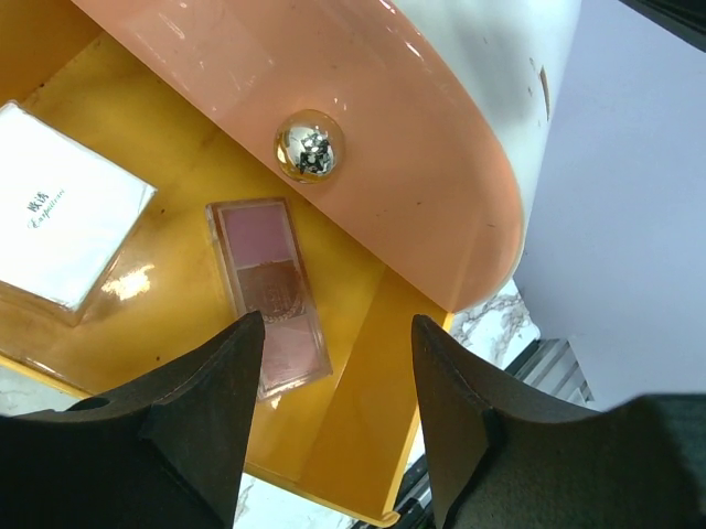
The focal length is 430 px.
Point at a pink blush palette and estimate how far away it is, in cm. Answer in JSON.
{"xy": [263, 270], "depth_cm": 23.4}
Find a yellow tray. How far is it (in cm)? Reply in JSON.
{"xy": [332, 441], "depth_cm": 22.9}
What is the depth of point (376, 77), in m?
0.118
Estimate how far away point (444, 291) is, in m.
0.195
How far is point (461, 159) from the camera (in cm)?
13.0
